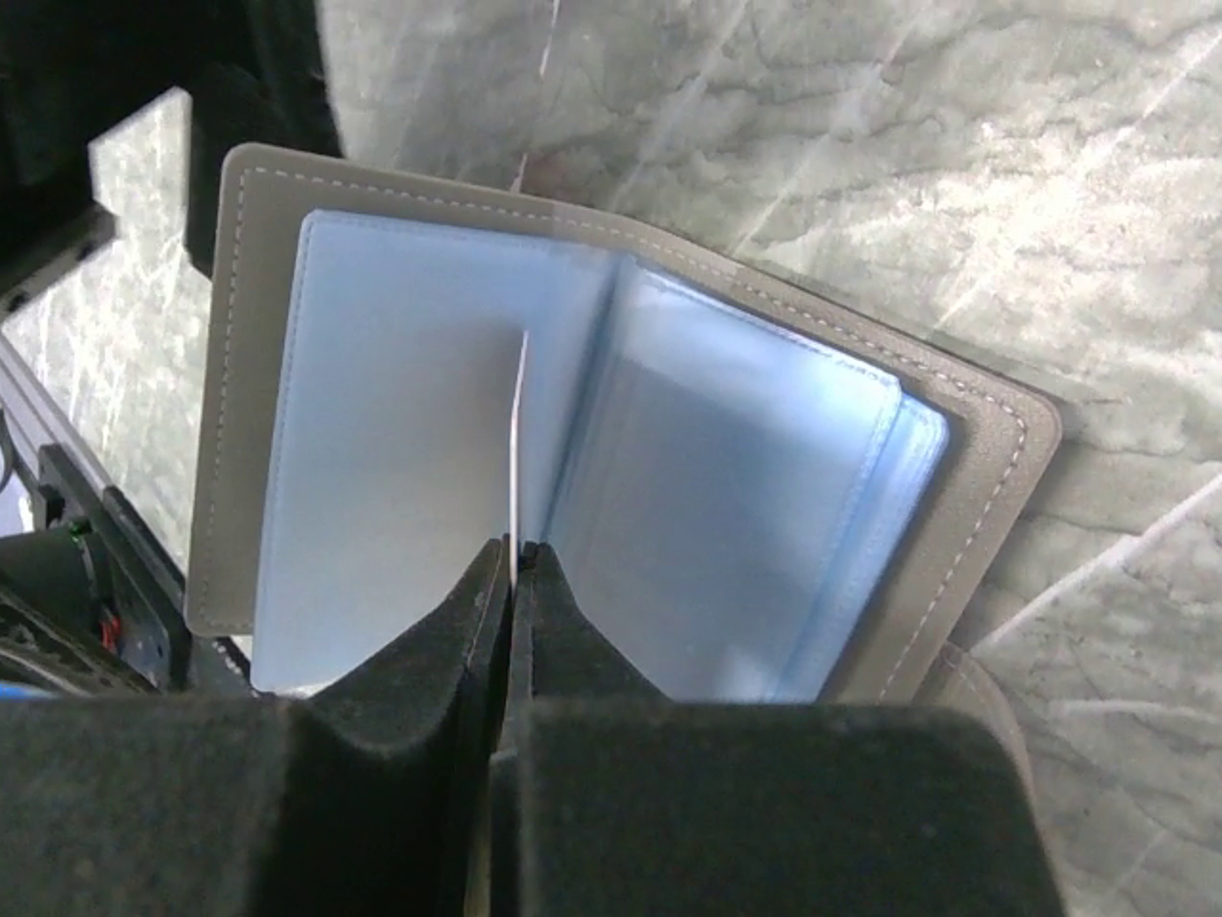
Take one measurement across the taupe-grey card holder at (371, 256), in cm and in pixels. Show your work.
Real size: about 13.8 cm
Edge pixels: (204, 411), (1033, 483)
Size in the image = sqrt((1033 - 204)^2 + (483 - 411)^2) = 832 px
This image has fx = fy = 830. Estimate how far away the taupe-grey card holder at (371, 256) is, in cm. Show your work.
Distance = focal length * real size / size in the image = 830 * 13.8 / 832 = 13.8 cm
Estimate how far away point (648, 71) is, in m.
0.16
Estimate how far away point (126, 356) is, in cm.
38.8
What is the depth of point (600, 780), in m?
0.03
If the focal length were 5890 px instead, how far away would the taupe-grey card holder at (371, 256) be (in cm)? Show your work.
Distance = focal length * real size / size in the image = 5890 * 13.8 / 832 = 97.7 cm
